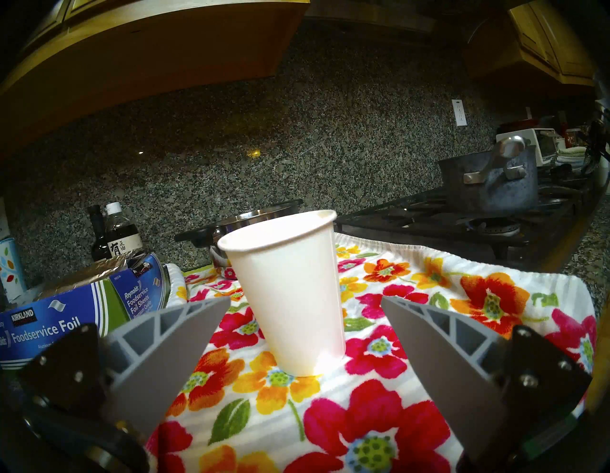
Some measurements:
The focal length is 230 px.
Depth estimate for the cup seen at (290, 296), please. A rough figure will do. The cup seen at (290, 296) sits about 14 cm away.
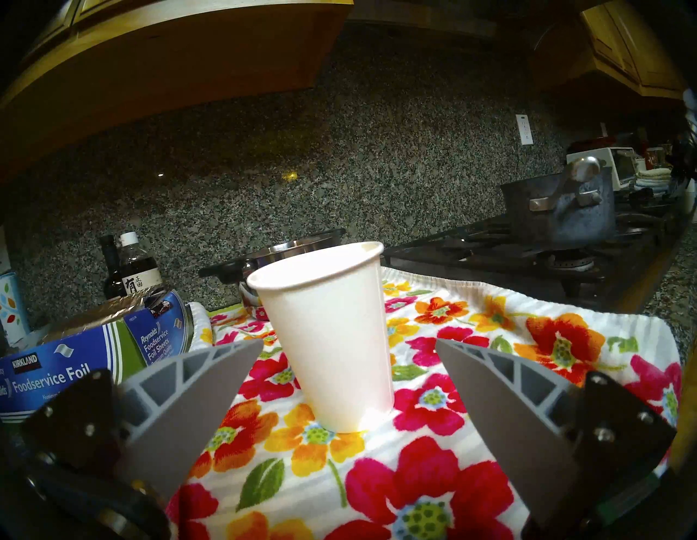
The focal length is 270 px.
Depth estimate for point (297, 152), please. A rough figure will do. Point (297, 152) sits about 61 cm away.
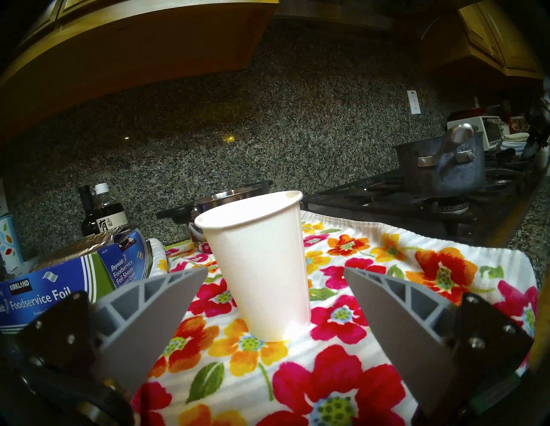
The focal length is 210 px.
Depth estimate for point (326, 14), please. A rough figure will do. Point (326, 14) sits about 60 cm away.
